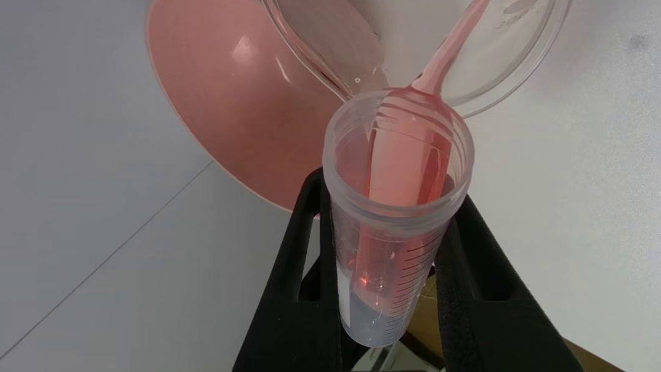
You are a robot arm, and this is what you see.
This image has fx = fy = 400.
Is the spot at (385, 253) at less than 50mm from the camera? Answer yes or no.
no
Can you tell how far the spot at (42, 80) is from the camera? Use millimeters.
254
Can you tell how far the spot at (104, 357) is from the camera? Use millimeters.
403
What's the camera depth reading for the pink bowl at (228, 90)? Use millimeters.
274
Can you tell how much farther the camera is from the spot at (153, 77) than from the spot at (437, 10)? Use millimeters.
121
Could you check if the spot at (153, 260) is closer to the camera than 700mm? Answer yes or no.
yes
